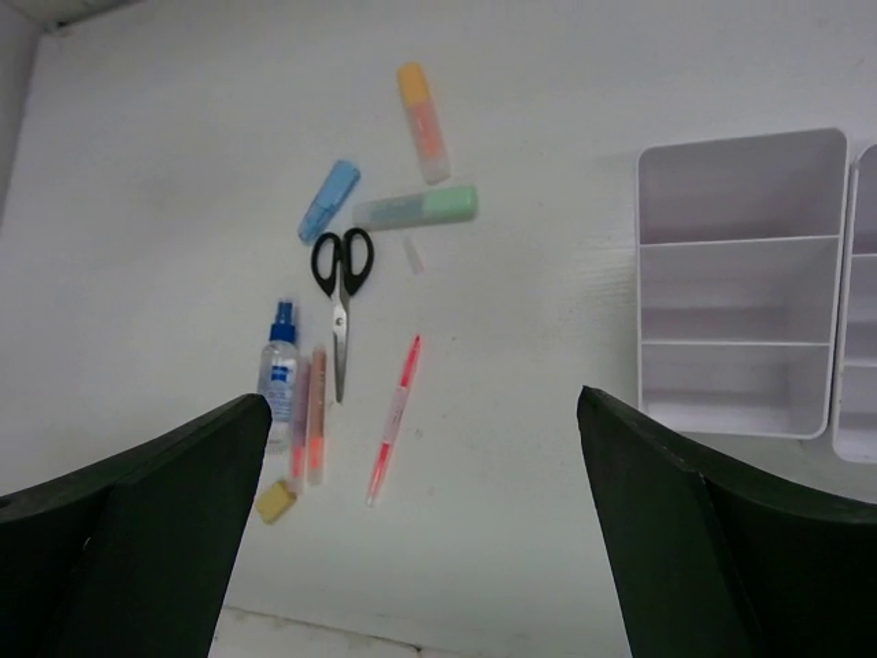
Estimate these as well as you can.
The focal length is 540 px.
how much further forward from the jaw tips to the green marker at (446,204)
29.4 cm.

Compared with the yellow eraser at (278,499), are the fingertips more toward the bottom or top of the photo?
Top.

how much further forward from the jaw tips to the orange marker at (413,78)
41.0 cm.

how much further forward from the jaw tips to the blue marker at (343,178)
35.3 cm.

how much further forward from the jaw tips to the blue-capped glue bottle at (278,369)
20.0 cm.

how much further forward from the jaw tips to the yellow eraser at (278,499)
11.1 cm.

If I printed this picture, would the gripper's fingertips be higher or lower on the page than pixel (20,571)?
Higher.

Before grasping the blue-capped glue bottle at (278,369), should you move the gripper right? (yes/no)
No.

